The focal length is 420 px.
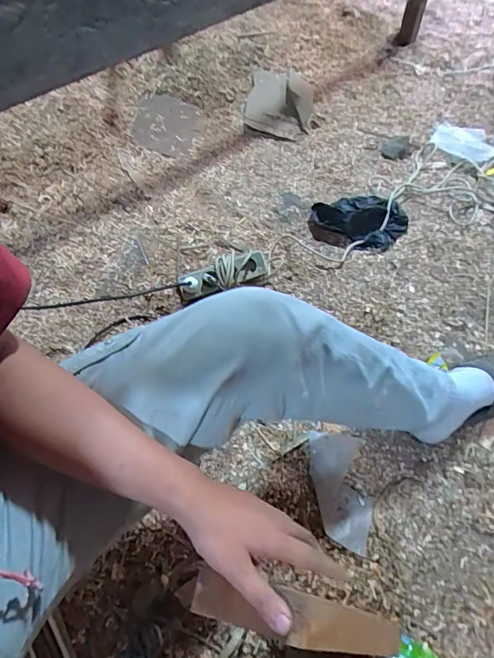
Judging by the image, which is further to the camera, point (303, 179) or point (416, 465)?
point (303, 179)

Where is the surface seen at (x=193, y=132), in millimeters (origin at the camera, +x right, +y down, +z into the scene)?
(-162, -599, 1279)

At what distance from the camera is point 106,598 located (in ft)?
2.183

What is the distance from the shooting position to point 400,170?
1308 millimetres

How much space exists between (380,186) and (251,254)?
554mm

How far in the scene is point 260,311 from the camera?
485 millimetres

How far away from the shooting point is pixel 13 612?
37.7 centimetres

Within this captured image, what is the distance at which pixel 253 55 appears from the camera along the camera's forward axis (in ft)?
4.463

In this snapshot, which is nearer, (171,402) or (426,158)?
(171,402)

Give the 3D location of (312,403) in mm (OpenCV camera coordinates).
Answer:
(87, 100, 566)

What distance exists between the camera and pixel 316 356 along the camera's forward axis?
0.543 metres

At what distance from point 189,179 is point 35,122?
432 mm

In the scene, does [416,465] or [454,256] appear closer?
[416,465]

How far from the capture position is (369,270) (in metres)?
1.052

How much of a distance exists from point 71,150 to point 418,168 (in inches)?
40.42

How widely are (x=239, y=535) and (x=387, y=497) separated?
45.1 centimetres

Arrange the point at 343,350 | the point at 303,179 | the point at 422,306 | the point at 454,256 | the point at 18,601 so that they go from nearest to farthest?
the point at 18,601, the point at 343,350, the point at 422,306, the point at 454,256, the point at 303,179

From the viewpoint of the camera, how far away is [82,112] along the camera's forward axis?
1156mm

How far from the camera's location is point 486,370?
80.6 cm

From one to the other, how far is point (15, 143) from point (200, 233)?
0.527m

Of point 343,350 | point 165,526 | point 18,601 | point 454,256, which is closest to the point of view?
point 18,601

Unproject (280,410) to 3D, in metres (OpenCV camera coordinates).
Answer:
(0.043, 0.105, 0.547)

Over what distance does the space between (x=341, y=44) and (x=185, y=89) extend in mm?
715
